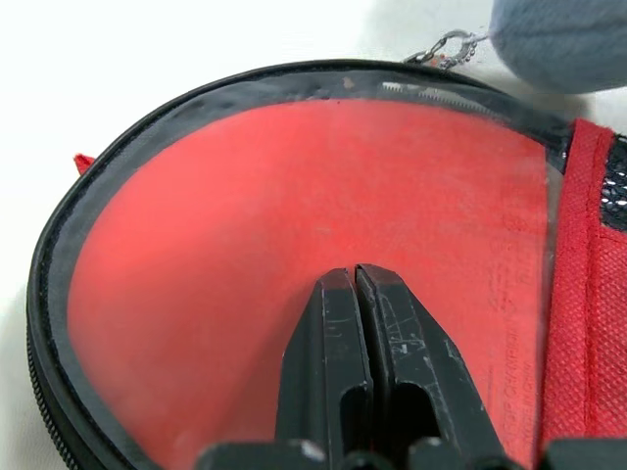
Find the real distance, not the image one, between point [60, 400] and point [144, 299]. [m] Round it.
0.03
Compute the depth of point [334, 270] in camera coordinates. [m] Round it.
0.10
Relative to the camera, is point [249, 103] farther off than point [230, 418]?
Yes.
